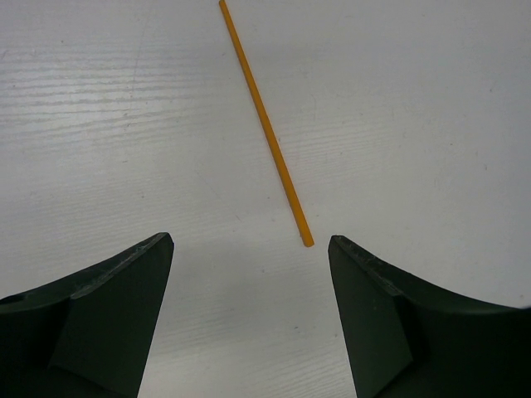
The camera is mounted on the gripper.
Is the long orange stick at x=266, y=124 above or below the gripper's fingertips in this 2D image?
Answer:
above
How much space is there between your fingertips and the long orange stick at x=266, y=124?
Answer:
roughly 0.115 m
